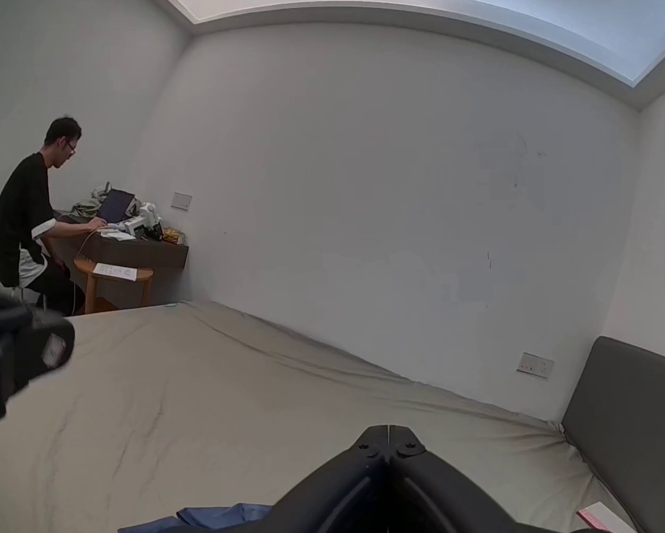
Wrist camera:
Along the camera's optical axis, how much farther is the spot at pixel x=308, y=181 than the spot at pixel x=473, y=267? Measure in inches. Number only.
10.7
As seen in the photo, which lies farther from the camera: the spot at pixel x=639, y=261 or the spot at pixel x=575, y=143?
spot at pixel x=575, y=143
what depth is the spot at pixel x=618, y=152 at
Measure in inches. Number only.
40.4
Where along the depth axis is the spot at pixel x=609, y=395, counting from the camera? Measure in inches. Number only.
29.7
